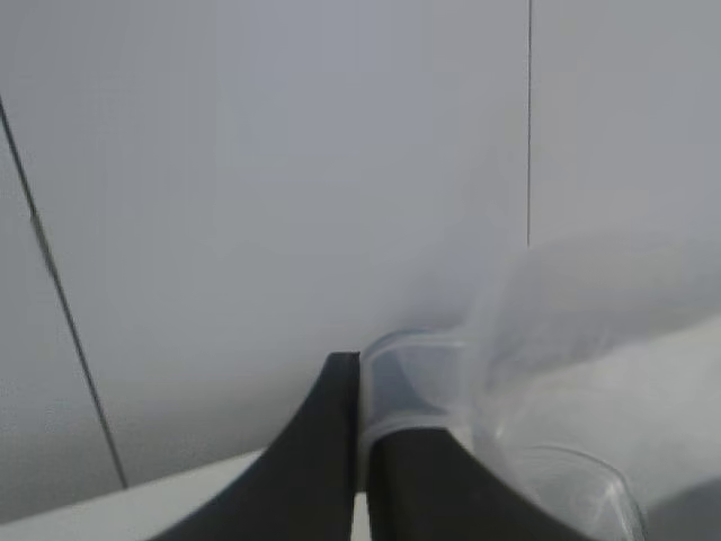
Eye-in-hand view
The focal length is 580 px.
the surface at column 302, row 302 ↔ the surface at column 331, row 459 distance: 0.424 metres
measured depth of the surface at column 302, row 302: 0.500 metres
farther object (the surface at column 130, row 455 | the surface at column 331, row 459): the surface at column 130, row 455
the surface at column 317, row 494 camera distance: 0.070 metres
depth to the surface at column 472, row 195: 0.528 metres
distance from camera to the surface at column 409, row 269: 0.529 metres
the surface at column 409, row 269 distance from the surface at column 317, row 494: 0.461 metres
